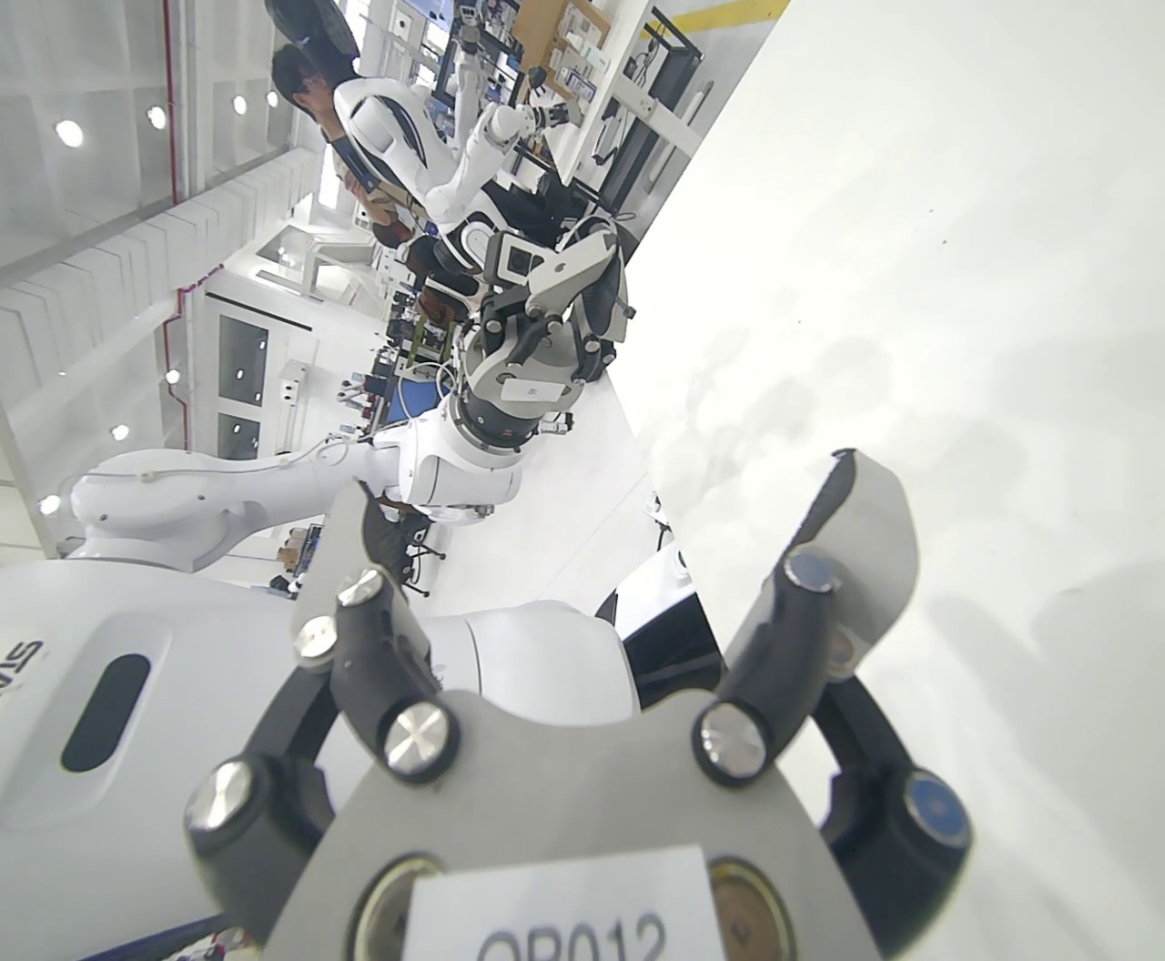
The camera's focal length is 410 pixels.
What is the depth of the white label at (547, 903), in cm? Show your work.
Physical size ≈ 3.2 cm
Opposite edges: (410, 903), (713, 903)
Apparent size = 713 - 410 = 303 px
Depth = focal length * physical size / apparent size = 410 * 3.2 / 303 = 4.3 cm
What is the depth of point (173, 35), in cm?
336.7
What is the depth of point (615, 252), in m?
0.194
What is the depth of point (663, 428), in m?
0.427
